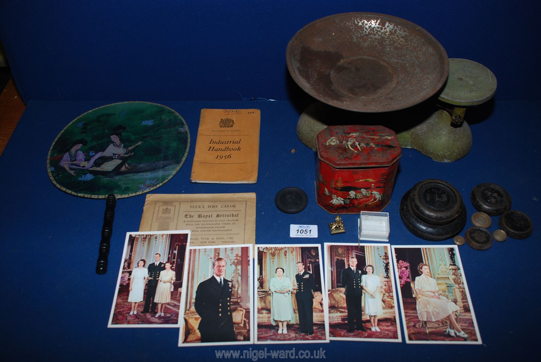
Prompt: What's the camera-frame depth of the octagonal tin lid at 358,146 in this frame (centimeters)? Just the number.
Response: 68.5

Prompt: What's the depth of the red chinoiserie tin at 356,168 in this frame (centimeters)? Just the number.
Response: 67.7

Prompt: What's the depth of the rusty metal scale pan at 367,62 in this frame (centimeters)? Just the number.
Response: 73.1

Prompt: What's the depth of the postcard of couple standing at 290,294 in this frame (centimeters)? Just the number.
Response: 68.8

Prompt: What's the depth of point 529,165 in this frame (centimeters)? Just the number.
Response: 80.7

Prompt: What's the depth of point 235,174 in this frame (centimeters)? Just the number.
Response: 79.9

